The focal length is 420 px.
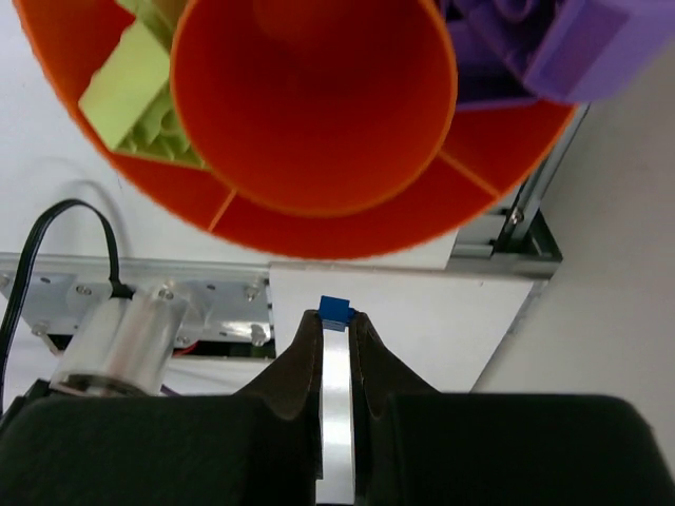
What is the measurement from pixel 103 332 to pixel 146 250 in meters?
0.061

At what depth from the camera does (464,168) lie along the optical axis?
0.129m

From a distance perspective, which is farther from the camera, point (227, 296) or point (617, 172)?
point (227, 296)

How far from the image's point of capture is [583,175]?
10.24 inches

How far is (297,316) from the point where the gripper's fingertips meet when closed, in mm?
192

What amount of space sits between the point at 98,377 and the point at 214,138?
0.693 feet

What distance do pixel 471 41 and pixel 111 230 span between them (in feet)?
0.806

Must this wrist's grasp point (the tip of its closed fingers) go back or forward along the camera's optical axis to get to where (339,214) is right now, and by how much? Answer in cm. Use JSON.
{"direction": "back", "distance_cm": 3.9}

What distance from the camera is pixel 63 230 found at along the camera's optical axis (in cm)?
27.5

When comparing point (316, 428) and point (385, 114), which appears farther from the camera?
point (385, 114)

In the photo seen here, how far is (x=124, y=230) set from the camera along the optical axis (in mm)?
276

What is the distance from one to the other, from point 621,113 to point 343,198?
20.5 cm

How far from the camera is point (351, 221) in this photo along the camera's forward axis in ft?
0.537

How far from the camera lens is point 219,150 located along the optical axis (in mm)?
104

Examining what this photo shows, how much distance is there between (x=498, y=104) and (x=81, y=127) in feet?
0.410

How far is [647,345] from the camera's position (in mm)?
208

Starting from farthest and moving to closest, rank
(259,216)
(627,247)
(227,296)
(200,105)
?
(227,296) → (627,247) → (259,216) → (200,105)

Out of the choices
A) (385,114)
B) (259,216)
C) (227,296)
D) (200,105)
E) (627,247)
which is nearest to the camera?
(200,105)

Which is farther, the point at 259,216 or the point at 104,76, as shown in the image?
the point at 259,216

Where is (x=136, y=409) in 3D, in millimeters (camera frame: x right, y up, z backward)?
(-17, -12, -33)

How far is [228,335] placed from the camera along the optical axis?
0.312 metres

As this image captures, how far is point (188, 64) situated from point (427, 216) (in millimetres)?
96

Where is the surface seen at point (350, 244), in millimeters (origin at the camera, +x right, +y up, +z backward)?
(2, 5, -160)

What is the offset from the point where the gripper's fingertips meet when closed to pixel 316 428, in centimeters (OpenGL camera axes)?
(-0.4, -2.0, 4.7)

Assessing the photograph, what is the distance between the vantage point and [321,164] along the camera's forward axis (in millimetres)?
119

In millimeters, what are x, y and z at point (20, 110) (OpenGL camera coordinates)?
(-169, 77, -214)

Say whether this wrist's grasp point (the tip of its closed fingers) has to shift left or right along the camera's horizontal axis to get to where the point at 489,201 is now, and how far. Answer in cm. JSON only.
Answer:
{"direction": "right", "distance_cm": 5.1}
